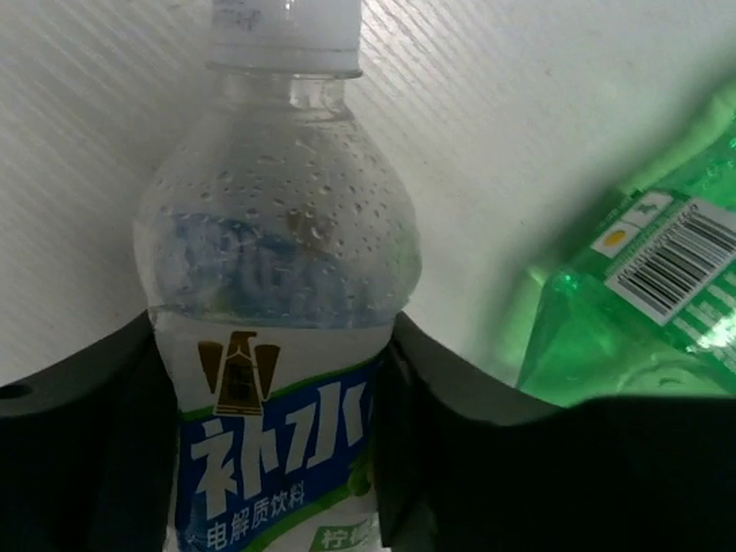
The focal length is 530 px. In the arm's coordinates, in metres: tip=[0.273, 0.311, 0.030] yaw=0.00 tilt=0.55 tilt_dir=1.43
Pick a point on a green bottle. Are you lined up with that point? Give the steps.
Green bottle: pixel (648, 279)
Going straight down, the gripper lands at: (281, 298)
Gap right in the image ≈ 0.091 m
Gap up in the image ≈ 0.013 m
Image right, in the arm's axes = (cos(yaw), sin(yaw)) = (cos(0.00), sin(0.00)) = (1.000, 0.000)
Image up, in the arm's axes = (-sin(yaw), cos(yaw)) = (0.000, 1.000)
Move = gap right × image right + gap up × image up = 0.091 × (1.000, 0.000) + 0.013 × (0.000, 1.000) = (0.091, 0.013) m
Target = tip + move = (0.273, 0.311) + (0.091, 0.013) = (0.364, 0.324) m
Length of the move = √(0.091² + 0.013²) = 0.092 m
Lined up (within 0.02 m)? 0.092 ≥ 0.02, so no
